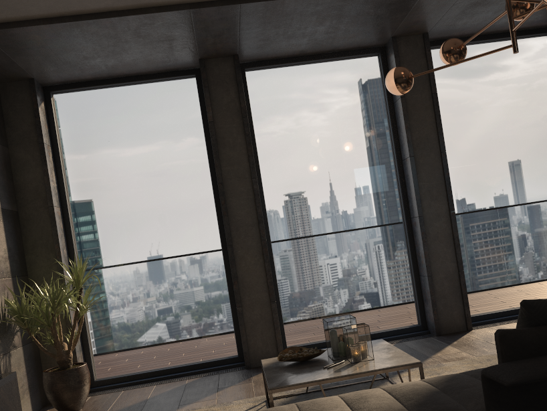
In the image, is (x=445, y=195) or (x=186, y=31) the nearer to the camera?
(x=186, y=31)

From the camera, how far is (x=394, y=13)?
5315 mm

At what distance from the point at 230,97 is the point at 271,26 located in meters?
0.87

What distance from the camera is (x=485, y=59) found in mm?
6315

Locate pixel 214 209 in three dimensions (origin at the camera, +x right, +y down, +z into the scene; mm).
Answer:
(-588, 41, 5987)

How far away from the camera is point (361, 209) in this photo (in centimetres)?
609

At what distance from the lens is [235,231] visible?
572 cm

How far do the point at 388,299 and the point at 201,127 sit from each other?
2.60 metres

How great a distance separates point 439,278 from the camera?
582 cm

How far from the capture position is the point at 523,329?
86.1 inches

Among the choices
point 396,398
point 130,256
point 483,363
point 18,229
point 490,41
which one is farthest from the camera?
point 490,41

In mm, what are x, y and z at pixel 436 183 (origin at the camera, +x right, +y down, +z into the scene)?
(1634, -216, 5895)

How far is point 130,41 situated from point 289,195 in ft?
6.84

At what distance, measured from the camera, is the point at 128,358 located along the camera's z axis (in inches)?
229

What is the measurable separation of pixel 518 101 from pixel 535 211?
1.19 metres

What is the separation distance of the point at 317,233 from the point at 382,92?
63.7 inches

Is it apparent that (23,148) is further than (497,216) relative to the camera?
No

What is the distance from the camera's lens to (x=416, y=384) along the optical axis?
273 centimetres

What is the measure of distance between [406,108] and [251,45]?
1.64 m

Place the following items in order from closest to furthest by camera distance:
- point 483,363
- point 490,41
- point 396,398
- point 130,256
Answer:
point 396,398 → point 483,363 → point 130,256 → point 490,41

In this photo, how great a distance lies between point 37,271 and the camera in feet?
18.2

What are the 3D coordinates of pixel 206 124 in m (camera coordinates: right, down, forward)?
(-0.67, -0.80, 6.01)

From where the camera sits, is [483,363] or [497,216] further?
[497,216]
